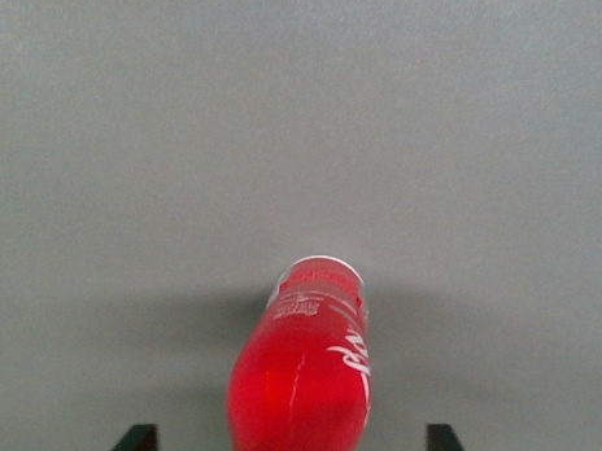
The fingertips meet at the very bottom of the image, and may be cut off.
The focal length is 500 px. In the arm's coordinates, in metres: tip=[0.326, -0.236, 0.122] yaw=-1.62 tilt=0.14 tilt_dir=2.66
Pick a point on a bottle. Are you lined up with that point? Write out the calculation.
Bottle: pixel (300, 388)
Spot straight below the gripper: (314, 299)
Error right in the picture ≈ 0.006 m (measured parallel to the ground, though from here the point appears left of the landing spot)
Error up in the picture ≈ 0.021 m (measured parallel to the ground, though from here the point appears below the landing spot)
Picture right, in the arm's axes = (cos(yaw), sin(yaw)) = (cos(-1.62), sin(-1.62)) = (-0.049, -0.999)
Picture up, in the arm's axes = (-sin(yaw), cos(yaw)) = (0.999, -0.049)
Move = error right · picture right + error up · picture up = 0.006 · (-0.049, -0.999) + 0.021 · (0.999, -0.049) = (0.021, -0.007) m
Goal = tip + move = (0.326, -0.236) + (0.021, -0.007) = (0.347, -0.243) m
Length of the move = √(0.021² + (-0.007)²) = 0.022 m
Lined up (within 0.02 m)? 0.022 ≥ 0.02, so no
